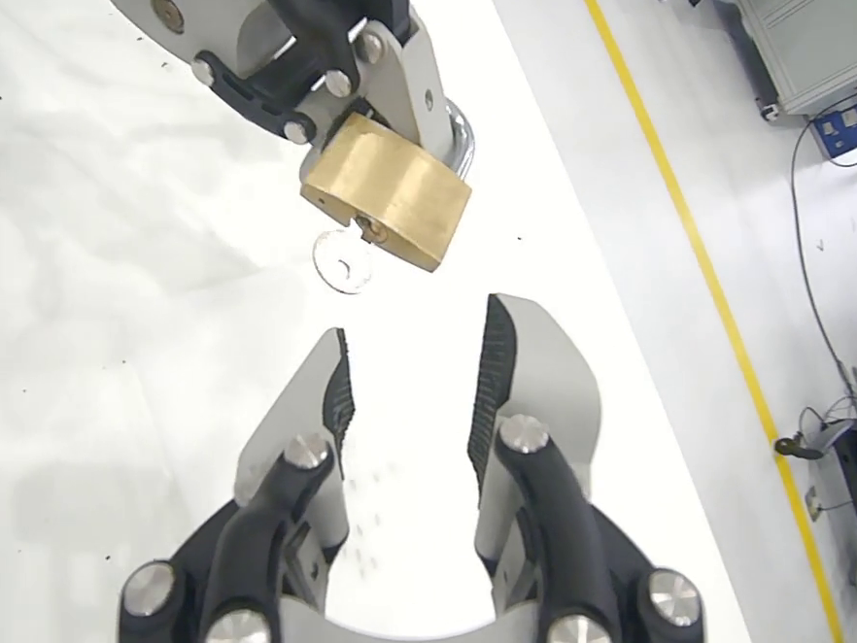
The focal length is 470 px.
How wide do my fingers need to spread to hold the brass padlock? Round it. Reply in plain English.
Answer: About 0.03 meters across.
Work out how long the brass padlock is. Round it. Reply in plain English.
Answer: Approximately 0.05 meters.
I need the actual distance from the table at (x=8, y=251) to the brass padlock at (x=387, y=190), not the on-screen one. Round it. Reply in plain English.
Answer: My estimate is 0.25 meters.
